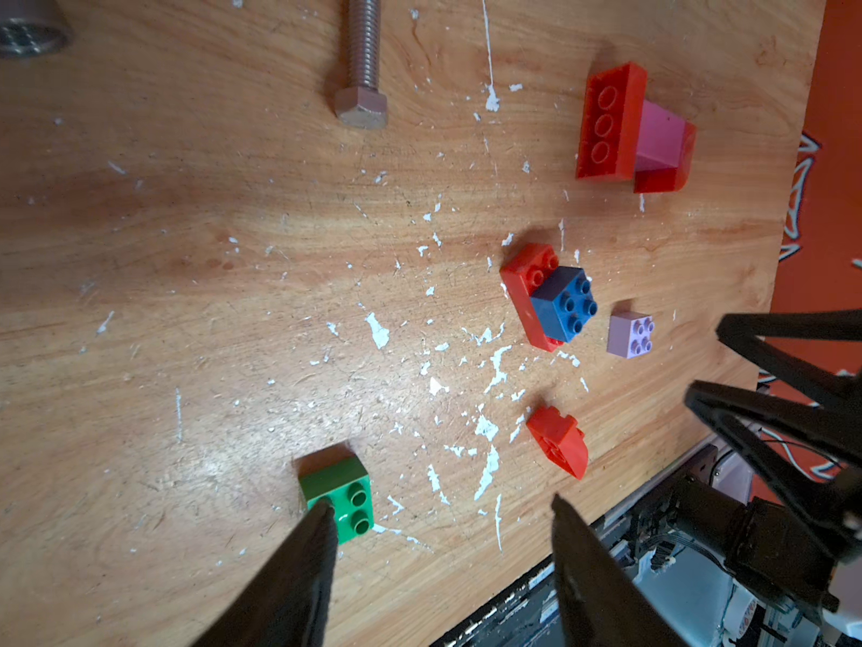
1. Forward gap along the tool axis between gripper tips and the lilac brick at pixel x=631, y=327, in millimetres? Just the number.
203
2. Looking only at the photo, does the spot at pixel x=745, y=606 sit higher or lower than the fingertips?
Lower
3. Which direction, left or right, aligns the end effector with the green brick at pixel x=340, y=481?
left
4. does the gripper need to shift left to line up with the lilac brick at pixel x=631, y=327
Nope
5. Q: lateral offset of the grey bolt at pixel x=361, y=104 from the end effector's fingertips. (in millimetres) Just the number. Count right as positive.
-31
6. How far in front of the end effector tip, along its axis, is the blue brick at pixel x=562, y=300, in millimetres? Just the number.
139
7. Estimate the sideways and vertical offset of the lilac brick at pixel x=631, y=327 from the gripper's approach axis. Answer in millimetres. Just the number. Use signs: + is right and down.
163, 58
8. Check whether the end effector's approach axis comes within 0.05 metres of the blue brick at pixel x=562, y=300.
Nope
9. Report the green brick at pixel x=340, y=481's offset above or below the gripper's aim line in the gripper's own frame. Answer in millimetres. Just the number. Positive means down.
65
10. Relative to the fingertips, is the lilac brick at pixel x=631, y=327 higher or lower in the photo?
Higher
